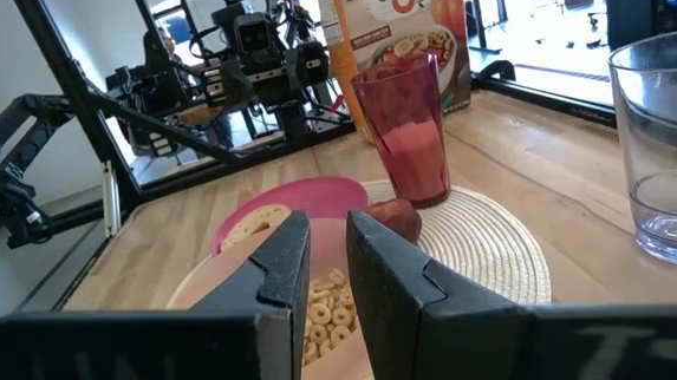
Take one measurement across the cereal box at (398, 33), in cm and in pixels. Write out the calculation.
True size ≈ 22.8 cm
Opposite edges: (328, 39), (464, 28)
Size in pixels = √((464 − 328)² + (39 − 28)²) = 136 px
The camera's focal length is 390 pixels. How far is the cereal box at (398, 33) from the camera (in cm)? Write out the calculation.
Distance from the camera = focal length × true size / size in pixels = 390 × 22.8 / 136 = 65.4 cm
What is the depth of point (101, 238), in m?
0.69
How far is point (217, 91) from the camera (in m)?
0.55
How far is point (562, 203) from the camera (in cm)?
37.0
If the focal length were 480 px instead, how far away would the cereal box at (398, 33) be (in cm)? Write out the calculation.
Distance from the camera = focal length × true size / size in pixels = 480 × 22.8 / 136 = 80.5 cm
